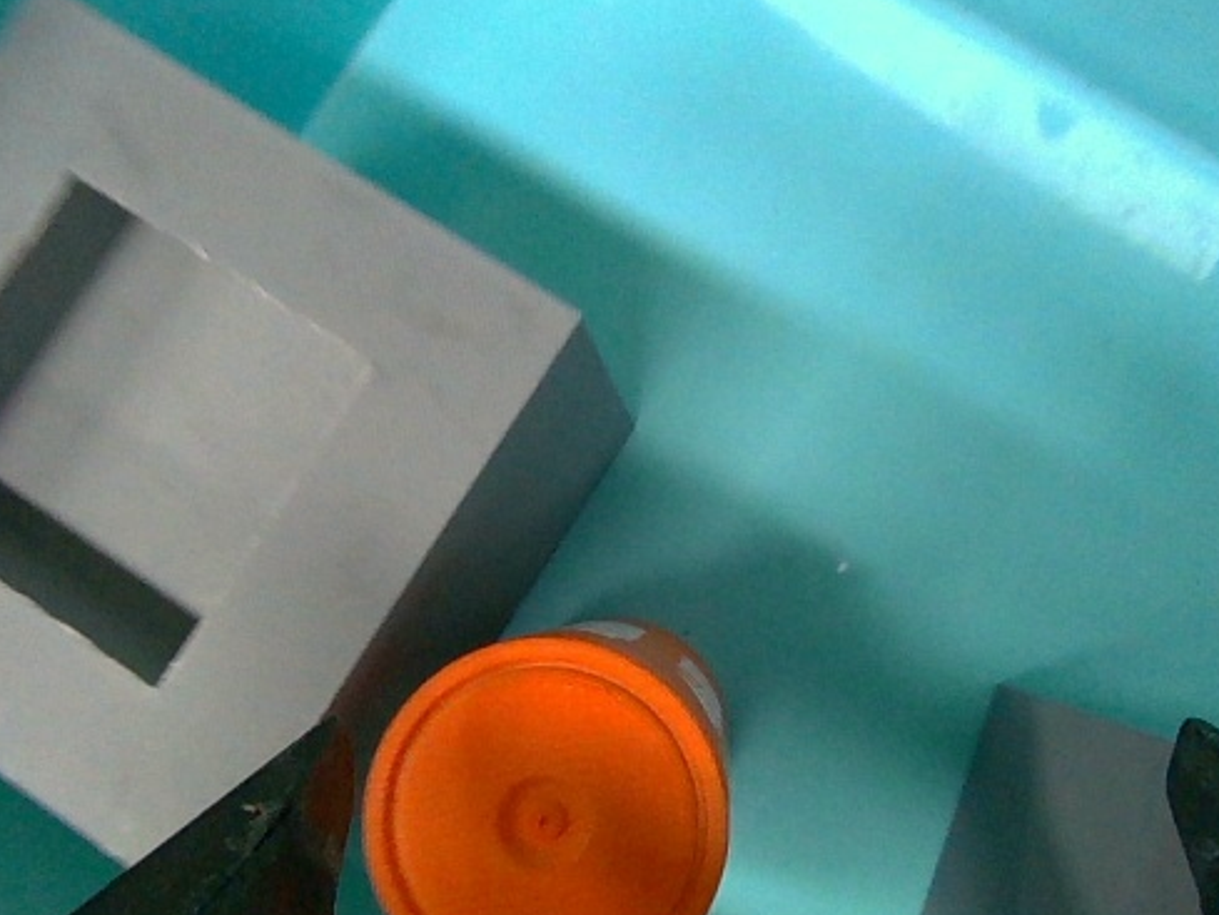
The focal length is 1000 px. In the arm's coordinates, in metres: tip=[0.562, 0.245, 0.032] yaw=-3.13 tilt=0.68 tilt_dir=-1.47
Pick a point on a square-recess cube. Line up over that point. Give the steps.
Square-recess cube: at (228, 447)
Spot straight below the gripper: (735, 732)
Error right in the picture: about -0.070 m
Error up in the picture: about 0.037 m
Picture right, in the arm's axes = (cos(yaw), sin(yaw)) = (cos(-3.13), sin(-3.13)) = (-1.000, -0.012)
Picture up, in the arm's axes = (-sin(yaw), cos(yaw)) = (0.012, -1.000)
Move = error right * picture right + error up * picture up = -0.070 * (-1.000, -0.012) + 0.037 * (0.012, -1.000) = (0.070, -0.036) m
New position = tip + move = (0.562, 0.245) + (0.070, -0.036) = (0.632, 0.209) m
Length of the move = sqrt(0.070^2 + (-0.036)^2) = 0.079 m
Lined up to begin with (within 0.02 m)? 0.079 >= 0.02, so no
